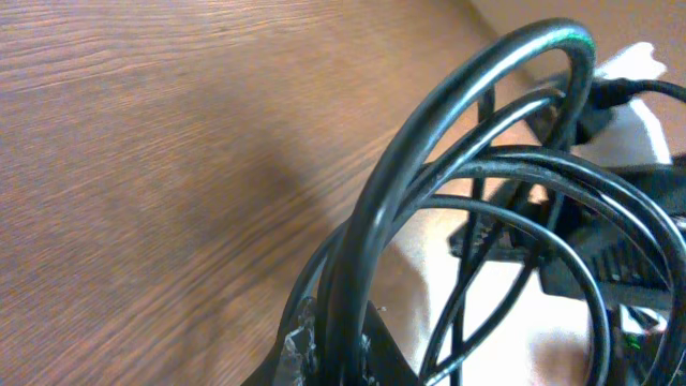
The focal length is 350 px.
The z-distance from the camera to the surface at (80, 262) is 6.6 inches.
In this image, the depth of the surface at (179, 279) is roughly 7.4 inches.
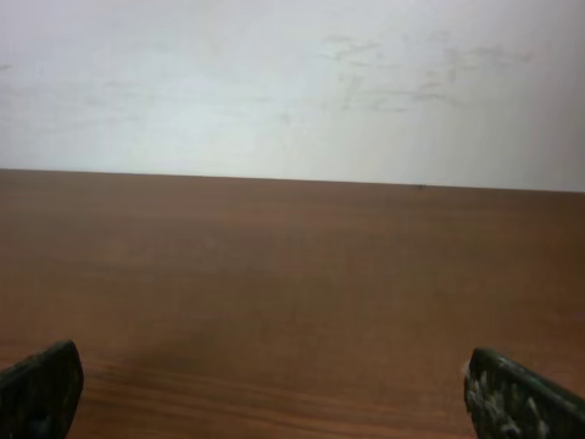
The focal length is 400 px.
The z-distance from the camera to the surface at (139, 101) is 23.7 inches.
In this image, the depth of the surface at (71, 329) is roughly 13.4 inches.
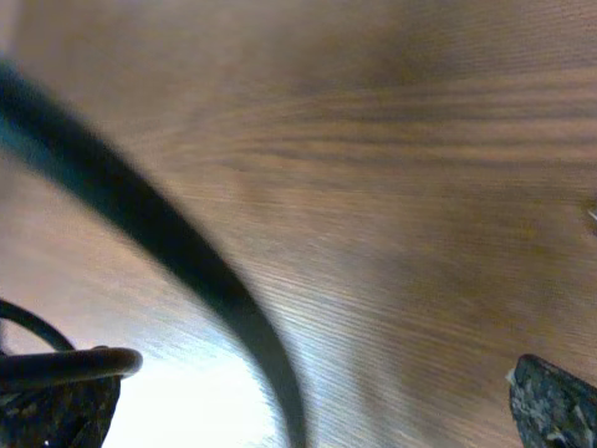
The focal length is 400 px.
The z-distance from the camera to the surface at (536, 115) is 5.8 inches.
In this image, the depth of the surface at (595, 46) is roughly 5.4 inches.
